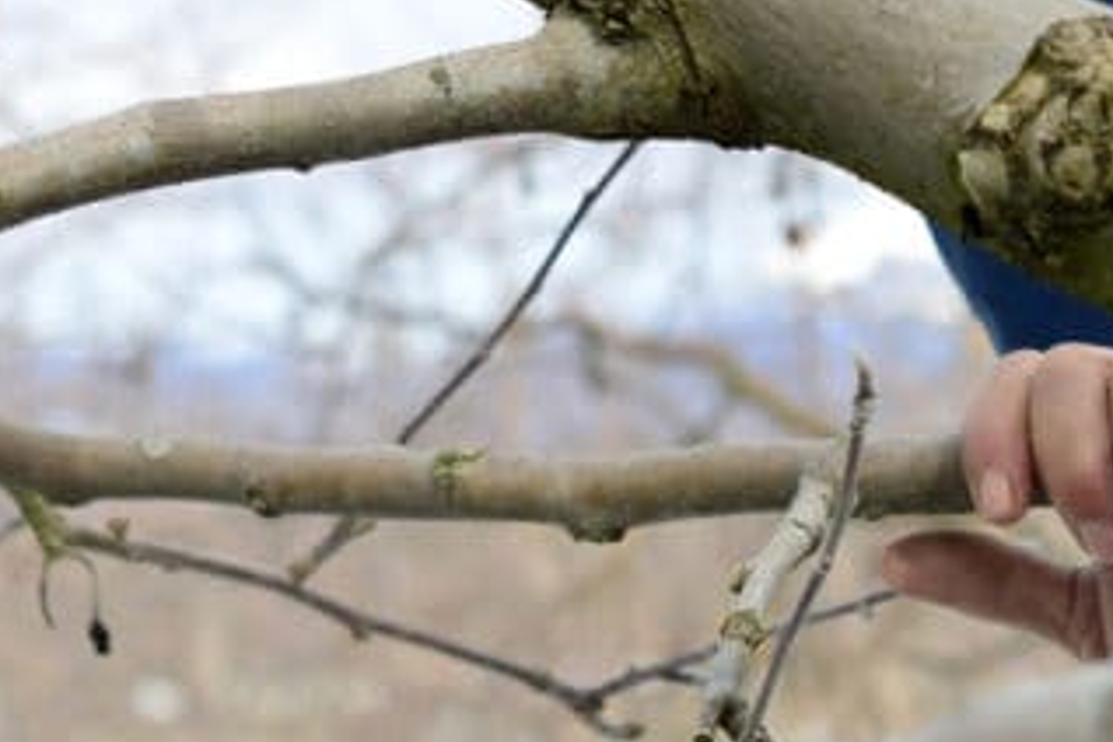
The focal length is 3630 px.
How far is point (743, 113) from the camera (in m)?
0.855
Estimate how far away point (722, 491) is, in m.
1.069
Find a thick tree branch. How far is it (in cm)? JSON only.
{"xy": [449, 474], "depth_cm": 110.6}
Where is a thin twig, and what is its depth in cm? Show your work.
Location: (351, 617)
Opposite edges: (64, 526), (638, 729)
Size in pixels = sqrt((638 - 64)**2 + (729 - 526)**2) = 609 px
True size ~ 20.9 cm
Distance = focal length * true size / size in pixels = 3630 * 20.9 / 609 = 124.6 cm
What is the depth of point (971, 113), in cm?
82.0
